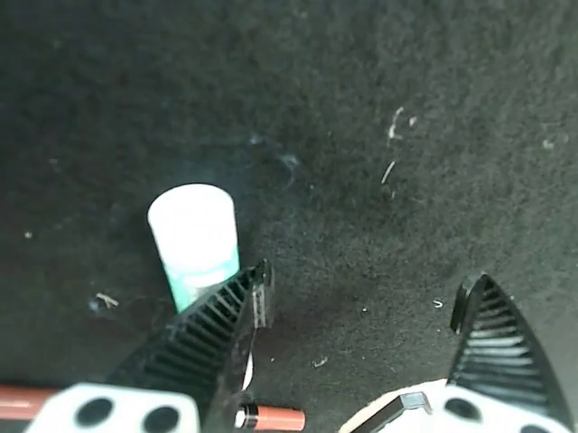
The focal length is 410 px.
How far does the surface at column 358, row 67 sit from the surface at column 508, row 214?
=> ~3 inches.
Is the surface at column 248, row 123 nearer than 2 inches to the camera or not? Answer yes or no.
=> No.
Is the surface at column 77, row 46 nearer than 8.2 inches to the camera or not? Answer yes or no.
=> Yes.
Say the depth of the surface at column 358, row 67.
=> ~4 inches.
How far off is the surface at column 508, row 214 from whoever took this picture?
=> ~6 inches.
